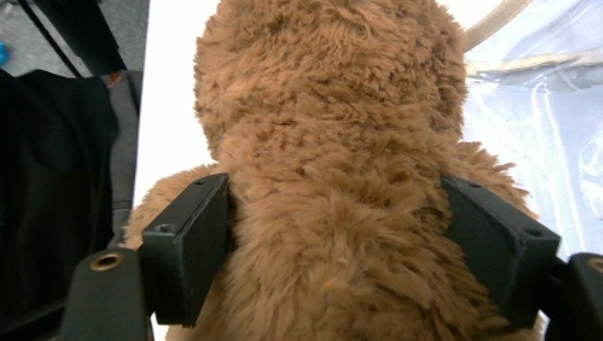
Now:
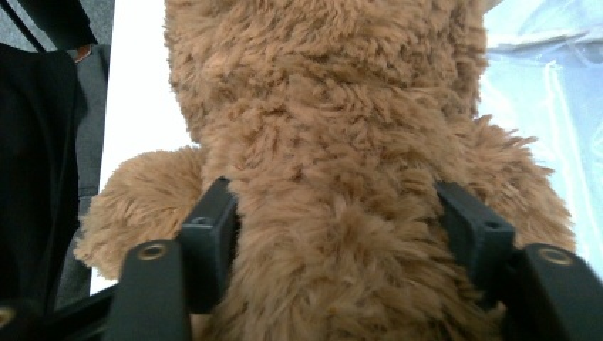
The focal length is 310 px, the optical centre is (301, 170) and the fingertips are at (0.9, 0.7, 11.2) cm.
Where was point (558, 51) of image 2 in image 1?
[547, 77]
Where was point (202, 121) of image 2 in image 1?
[222, 138]
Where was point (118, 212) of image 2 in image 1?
[145, 222]
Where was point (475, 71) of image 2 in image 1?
[456, 96]
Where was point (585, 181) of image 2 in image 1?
[573, 197]
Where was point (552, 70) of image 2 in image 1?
[540, 94]
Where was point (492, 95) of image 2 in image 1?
[480, 118]
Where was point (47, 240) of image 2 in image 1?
[88, 250]
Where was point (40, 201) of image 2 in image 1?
[81, 214]
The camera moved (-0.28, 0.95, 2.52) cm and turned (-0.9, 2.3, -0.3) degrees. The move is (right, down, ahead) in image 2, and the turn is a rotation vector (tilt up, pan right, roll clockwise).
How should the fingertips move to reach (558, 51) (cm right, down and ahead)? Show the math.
Same point in image 1: (547, 77)
Lens distortion: small
Corrected for the turn = (547, 77) rotated by (0.9, -2.3, 0.3) degrees = (529, 76)
Disparity in x = 529 − 558 = -29 px
Pixels from centre = 529 − 301 = 228 px
Depth = (focal length × move right − pixels from centre × move ahead) / disparity = (310 × (-0.28) − 228 × 2.52) / (-29) = (-86.8 − 574.56) / (-29) = -661.36 / (-29) = 22.8 cm
Right of the camera ≈ 19.1 cm
Down from the camera ≈ -8.8 cm
From the fingertips = (right, down, depth) − fingertips = (19.1, -8.8, 22.8) − (0.9, 0.7, 11.2) = (18.2, -9.5, 11.6) cm
If I closed now, would that point be between the fingertips? no
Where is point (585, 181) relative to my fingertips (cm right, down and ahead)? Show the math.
Same point in image 1: (573, 197)
Lens distortion: small
Corrected for the turn = (573, 197) rotated by (0.9, -2.3, 0.3) degrees = (551, 193)
Disparity in x = 551 − 585 = -34 px
Pixels from centre = 551 − 301 = 250 px
Depth = (focal length × move right − pixels from centre × move ahead) / disparity = (310 × (-0.28) − 250 × 2.52) / (-34) = (-86.8 − 630) / (-34) = -716.8 / (-34) = 21.1 cm
Right of the camera ≈ 19.5 cm
Down from the camera ≈ 0.7 cm
From the fingertips = (right, down, depth) − fingertips = (19.5, 0.7, 21.1) − (0.9, 0.7, 11.2) = (18.6, 0.0, 9.9) cm
If I closed now, would that point be between the fingertips? no
